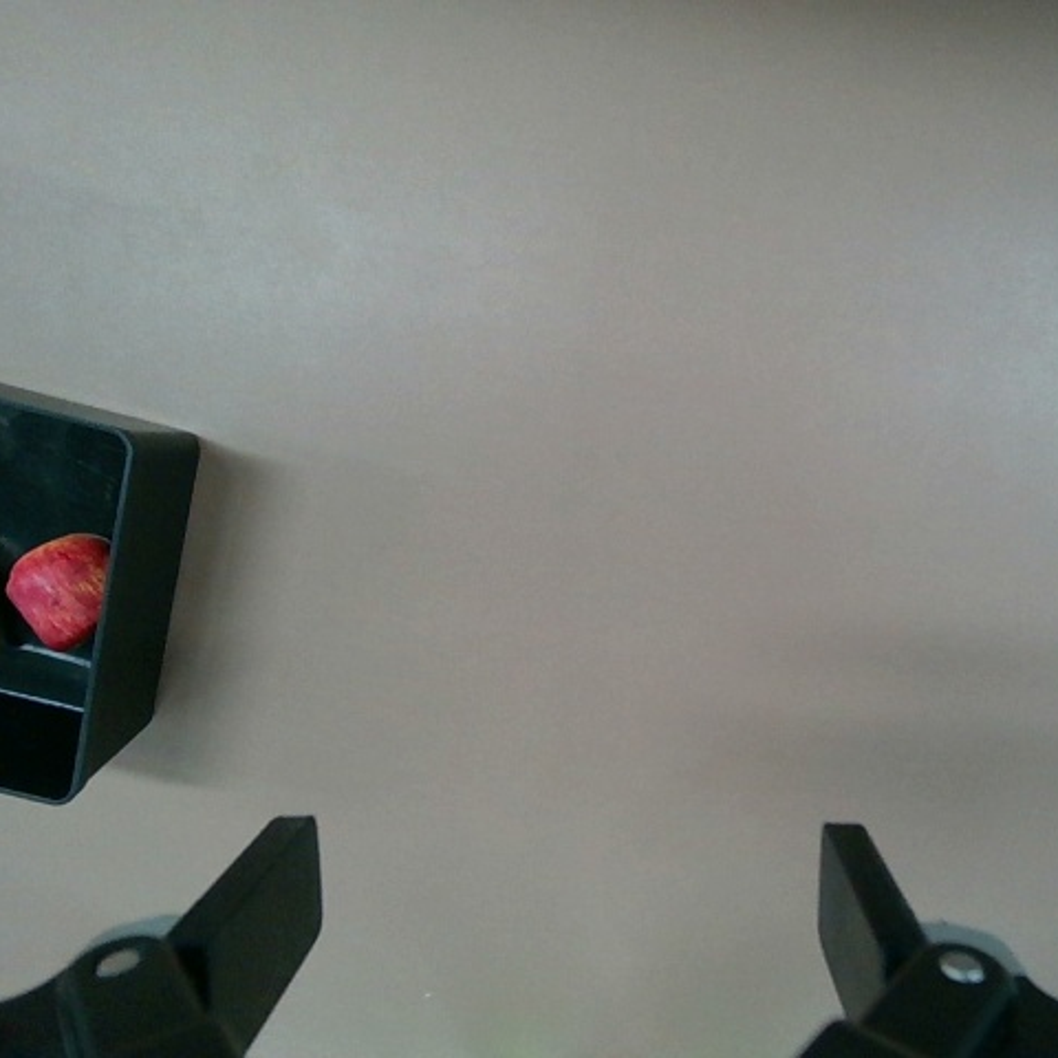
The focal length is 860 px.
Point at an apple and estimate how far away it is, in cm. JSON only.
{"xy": [54, 589], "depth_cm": 53.3}
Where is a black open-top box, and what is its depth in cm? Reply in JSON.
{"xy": [25, 468], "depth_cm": 58.6}
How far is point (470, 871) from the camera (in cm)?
64.4
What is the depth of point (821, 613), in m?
0.61
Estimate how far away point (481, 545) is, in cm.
60.5
